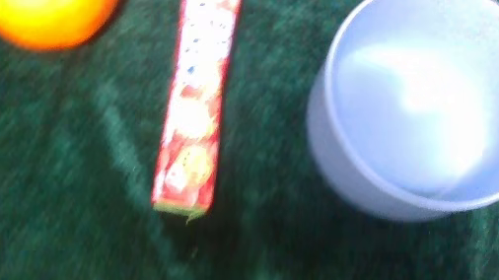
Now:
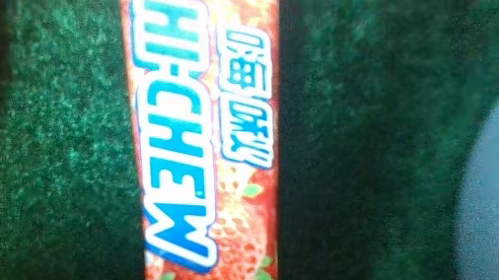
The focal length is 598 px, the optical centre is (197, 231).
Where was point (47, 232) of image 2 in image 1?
[135, 75]
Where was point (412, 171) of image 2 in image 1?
[278, 84]
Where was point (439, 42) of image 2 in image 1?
[294, 41]
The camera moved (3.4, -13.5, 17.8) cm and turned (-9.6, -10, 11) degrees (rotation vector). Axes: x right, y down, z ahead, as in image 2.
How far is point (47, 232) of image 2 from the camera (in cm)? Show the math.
Match in image 1: (135, 75)
Lens distortion: small
Without the rotation = (135, 75) rotated by (9.6, 10, -11) degrees = (199, -30)
Shift in y = -30 - 232 = -262 px
Pixels from centre = -30 - 231 = -261 px
Depth = (focal length · move down - pixels from centre · move ahead) / shift = (598 · (-13.5) - (-261) · 17.8) / (-262) = (-8073 - (-4645.8)) / (-262) = -3427.2 / (-262) = 13.1 cm
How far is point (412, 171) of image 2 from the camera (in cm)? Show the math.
Match in image 1: (278, 84)
Lens distortion: small
Without the rotation = (278, 84) rotated by (9.6, 10, -11) degrees = (353, -60)
Shift in y = -60 - 171 = -231 px
Pixels from centre = -60 - 231 = -291 px
Depth = (focal length · move down - pixels from centre · move ahead) / shift = (598 · (-13.5) - (-291) · 17.8) / (-231) = (-8073 - (-5179.8)) / (-231) = -2893.2 / (-231) = 12.5 cm
